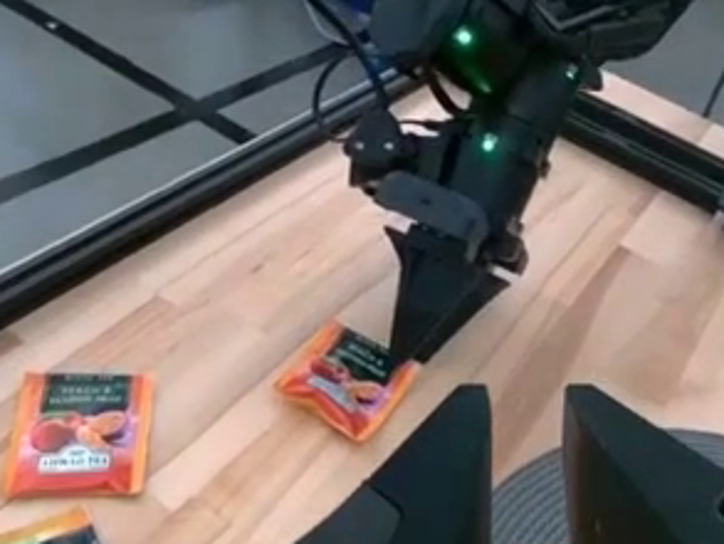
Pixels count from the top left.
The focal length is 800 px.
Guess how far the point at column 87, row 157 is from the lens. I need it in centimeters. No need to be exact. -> 202 centimeters
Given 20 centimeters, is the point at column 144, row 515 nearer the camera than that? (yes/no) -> no
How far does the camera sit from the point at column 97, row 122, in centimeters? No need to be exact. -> 214 centimeters
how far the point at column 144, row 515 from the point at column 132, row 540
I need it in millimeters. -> 14 millimeters
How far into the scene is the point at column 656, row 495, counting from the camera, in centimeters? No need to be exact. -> 7 centimeters
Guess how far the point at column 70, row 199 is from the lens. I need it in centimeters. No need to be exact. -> 189 centimeters
